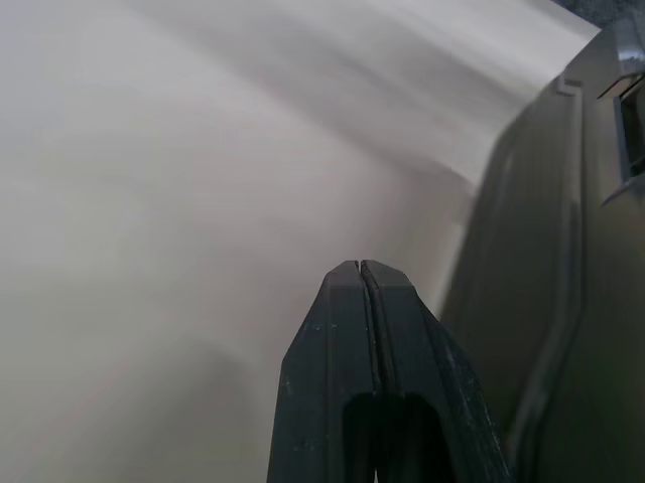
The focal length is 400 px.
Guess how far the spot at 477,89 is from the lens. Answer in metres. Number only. 0.27
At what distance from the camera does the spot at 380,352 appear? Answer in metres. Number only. 0.06
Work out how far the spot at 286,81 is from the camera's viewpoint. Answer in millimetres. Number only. 197
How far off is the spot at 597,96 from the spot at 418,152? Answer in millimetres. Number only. 83
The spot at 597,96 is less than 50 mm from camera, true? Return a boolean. False
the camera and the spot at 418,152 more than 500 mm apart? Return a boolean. False
